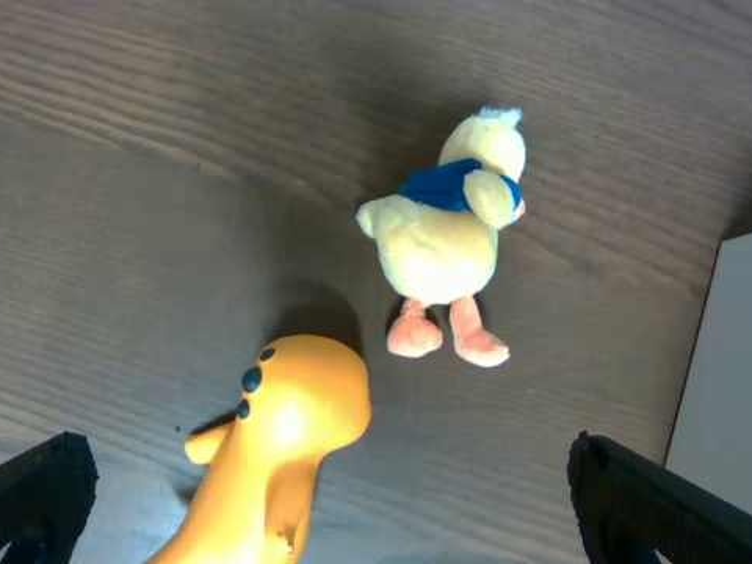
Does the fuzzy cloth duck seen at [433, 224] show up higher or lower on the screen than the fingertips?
In the photo, the fuzzy cloth duck seen at [433, 224] appears higher than the fingertips.
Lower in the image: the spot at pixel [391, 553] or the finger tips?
The spot at pixel [391, 553] is lower in the image.
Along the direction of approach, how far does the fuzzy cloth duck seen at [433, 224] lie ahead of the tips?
That'd be 6.9 inches.
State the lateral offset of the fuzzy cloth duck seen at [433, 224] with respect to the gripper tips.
That's 2.1 inches to the right.
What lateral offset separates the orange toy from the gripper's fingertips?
0.4 inches to the left or so.
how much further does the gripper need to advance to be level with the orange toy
4.7 inches ahead.
